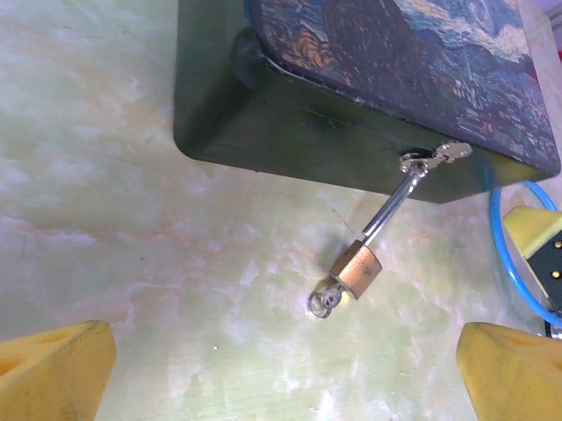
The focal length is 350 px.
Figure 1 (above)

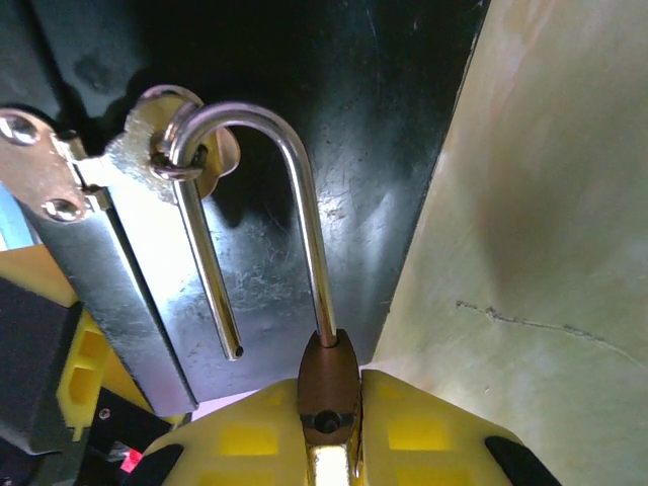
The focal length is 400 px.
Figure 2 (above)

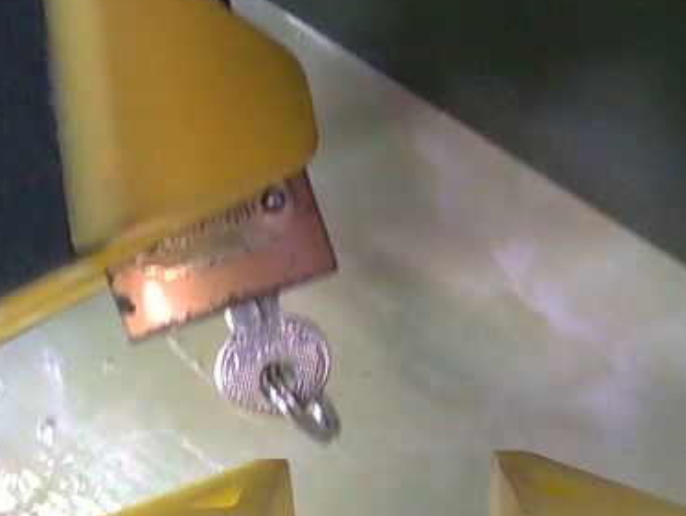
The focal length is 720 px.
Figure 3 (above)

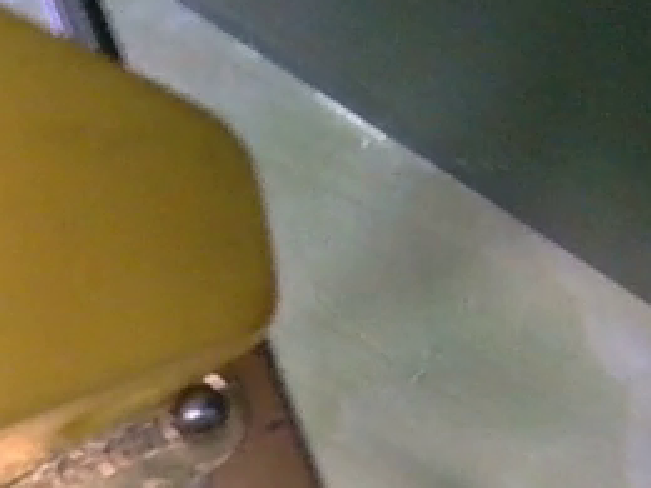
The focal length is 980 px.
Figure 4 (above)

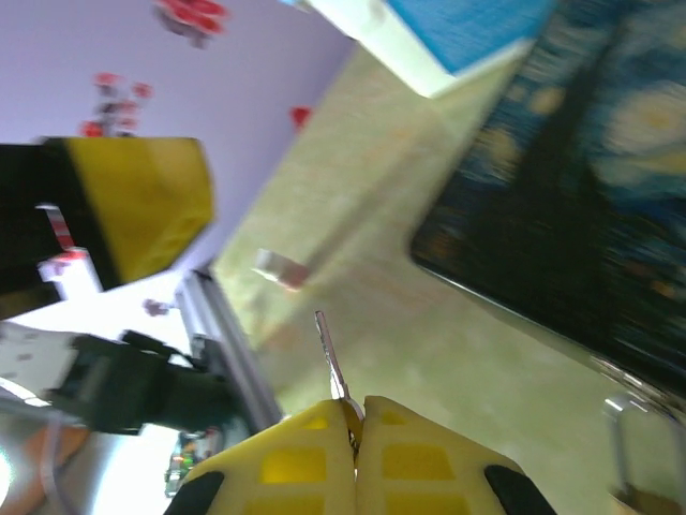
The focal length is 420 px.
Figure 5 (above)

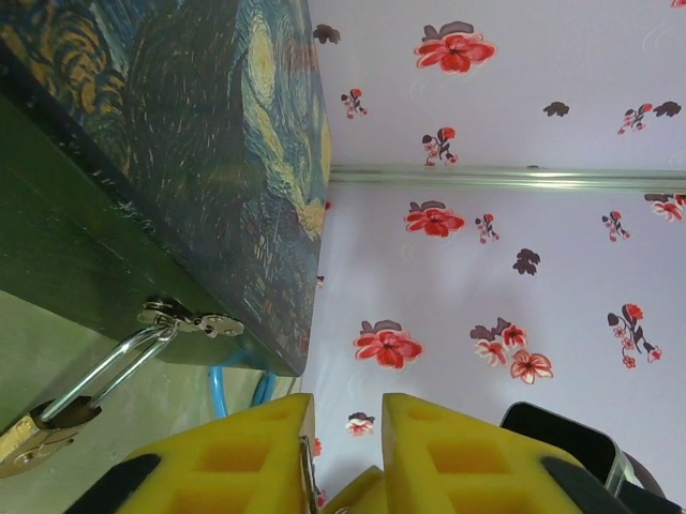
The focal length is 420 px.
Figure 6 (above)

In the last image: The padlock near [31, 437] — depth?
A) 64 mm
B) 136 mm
B) 136 mm
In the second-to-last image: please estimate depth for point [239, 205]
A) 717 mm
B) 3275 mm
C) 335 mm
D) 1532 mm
A) 717 mm
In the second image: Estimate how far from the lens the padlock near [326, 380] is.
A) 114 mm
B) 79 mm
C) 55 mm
B) 79 mm
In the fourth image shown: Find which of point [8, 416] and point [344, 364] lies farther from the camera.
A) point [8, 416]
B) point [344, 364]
B) point [344, 364]
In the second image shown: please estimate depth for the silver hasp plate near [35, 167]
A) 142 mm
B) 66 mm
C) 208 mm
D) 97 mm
B) 66 mm
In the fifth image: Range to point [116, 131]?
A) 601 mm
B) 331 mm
A) 601 mm
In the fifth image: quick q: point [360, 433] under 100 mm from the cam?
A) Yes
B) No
A) Yes
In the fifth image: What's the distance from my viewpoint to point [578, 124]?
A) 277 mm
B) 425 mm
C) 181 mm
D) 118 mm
C) 181 mm
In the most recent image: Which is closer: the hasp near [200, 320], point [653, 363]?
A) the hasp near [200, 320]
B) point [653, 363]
A) the hasp near [200, 320]
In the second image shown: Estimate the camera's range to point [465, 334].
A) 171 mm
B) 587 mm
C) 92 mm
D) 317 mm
C) 92 mm
